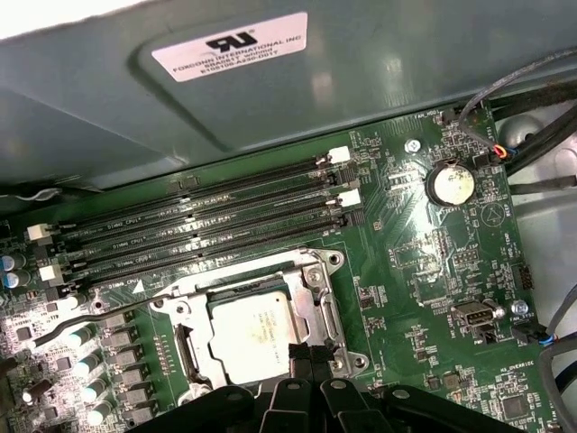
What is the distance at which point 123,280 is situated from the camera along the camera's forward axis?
0.607 ft

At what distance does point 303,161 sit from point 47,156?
0.355 feet

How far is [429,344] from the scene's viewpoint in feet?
0.61

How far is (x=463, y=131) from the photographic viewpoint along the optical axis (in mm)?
169

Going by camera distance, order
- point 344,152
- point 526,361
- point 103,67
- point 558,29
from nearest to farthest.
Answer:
point 103,67
point 558,29
point 344,152
point 526,361

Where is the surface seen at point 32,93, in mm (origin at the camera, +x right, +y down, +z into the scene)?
(-51, -25, 70)

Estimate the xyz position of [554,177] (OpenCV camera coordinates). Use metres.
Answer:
(0.150, -0.025, 0.199)

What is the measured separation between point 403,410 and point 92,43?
10.8 cm

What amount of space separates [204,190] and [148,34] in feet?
0.41

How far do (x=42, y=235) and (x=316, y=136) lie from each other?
0.455 ft

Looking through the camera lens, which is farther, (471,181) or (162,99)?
(471,181)

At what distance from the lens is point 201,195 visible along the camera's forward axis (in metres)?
0.18

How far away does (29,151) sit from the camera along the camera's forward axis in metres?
0.11

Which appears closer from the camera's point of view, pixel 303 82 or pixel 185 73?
pixel 185 73

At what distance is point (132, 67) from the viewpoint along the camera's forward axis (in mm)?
69

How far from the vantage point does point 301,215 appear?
18.1 cm

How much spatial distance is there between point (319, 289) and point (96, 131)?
0.398 feet

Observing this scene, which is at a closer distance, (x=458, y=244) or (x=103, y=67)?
(x=103, y=67)

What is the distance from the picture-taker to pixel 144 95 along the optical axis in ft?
0.27

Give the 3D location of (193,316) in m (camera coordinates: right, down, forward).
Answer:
(-0.048, 0.048, 0.179)

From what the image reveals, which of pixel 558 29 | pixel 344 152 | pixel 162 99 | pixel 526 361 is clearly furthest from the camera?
pixel 526 361

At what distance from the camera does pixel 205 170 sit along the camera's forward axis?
0.596ft

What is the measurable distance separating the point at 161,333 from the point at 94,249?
56 millimetres
